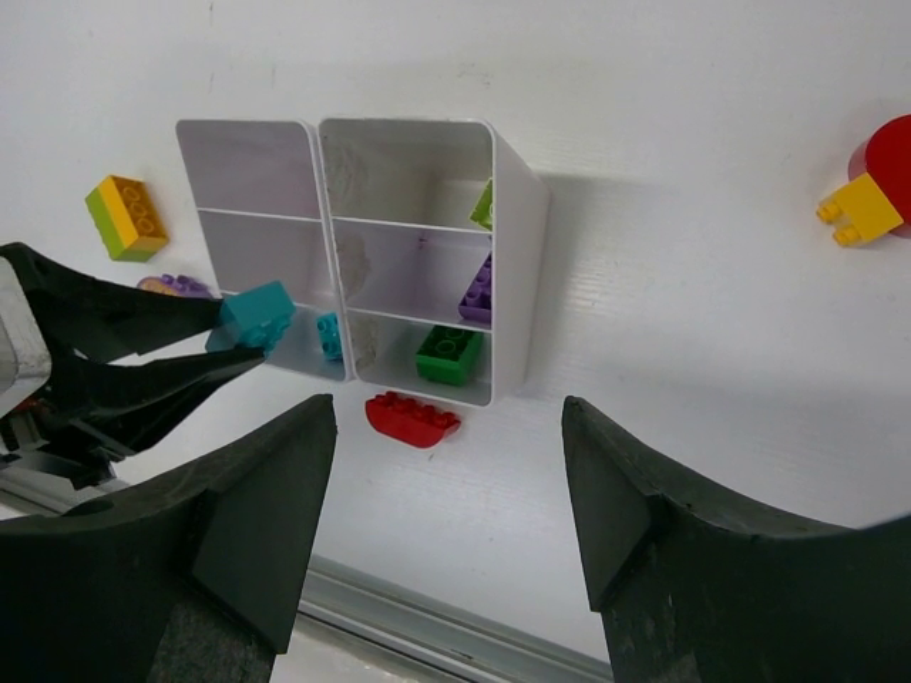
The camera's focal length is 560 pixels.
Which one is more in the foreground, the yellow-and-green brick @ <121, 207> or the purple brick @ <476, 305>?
purple brick

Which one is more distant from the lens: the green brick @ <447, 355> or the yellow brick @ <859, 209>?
green brick

